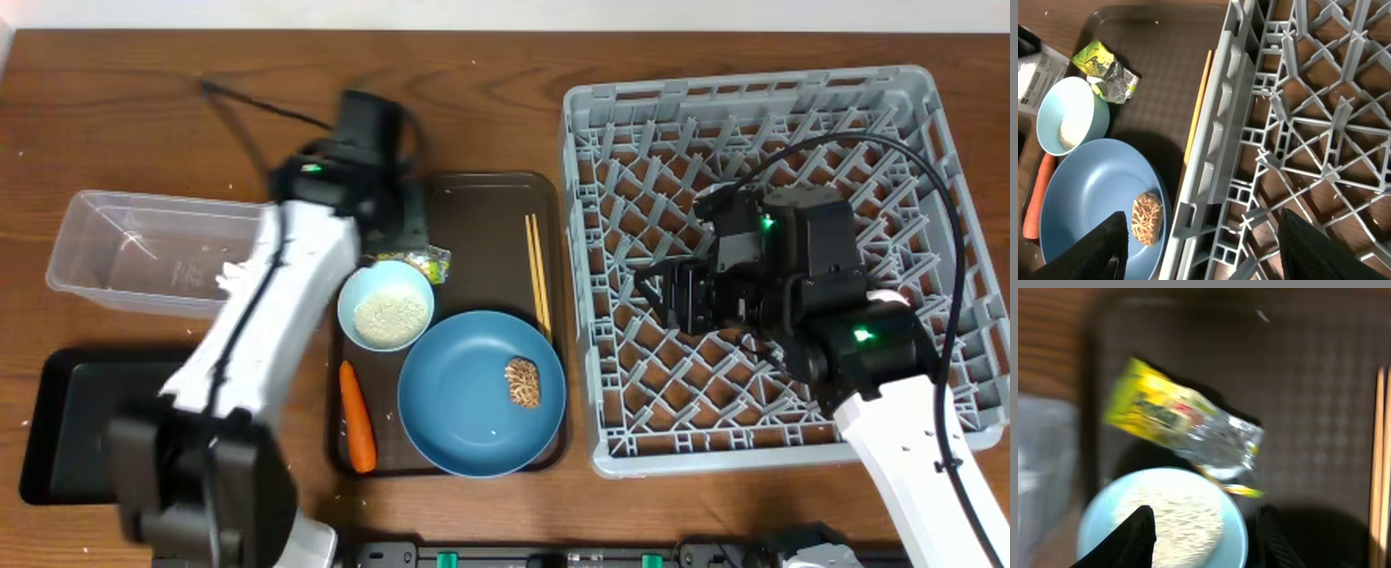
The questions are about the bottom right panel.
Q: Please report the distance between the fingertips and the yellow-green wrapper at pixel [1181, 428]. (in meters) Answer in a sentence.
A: The yellow-green wrapper at pixel [1181, 428] sits 0.121 meters from the gripper's fingertips.
